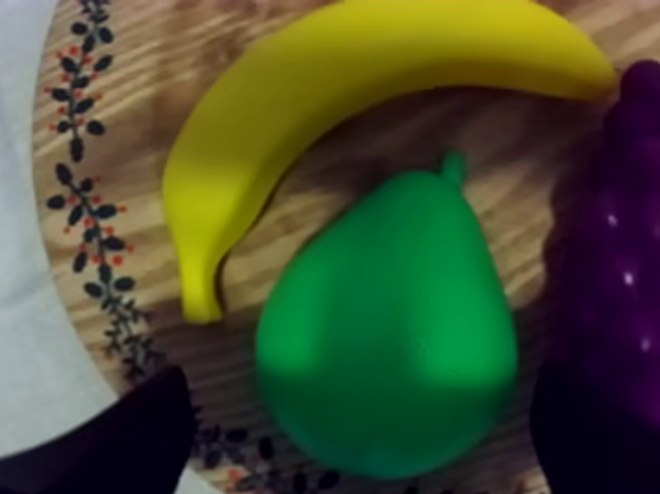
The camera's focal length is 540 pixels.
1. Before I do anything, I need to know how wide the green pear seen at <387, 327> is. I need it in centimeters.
I'd estimate 6.0 cm.
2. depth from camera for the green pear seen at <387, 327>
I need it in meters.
0.113 m, roughly.
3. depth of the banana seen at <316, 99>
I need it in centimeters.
13.6 cm from the camera.
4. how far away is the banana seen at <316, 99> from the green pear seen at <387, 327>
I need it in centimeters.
Around 6.3 cm, point to point.
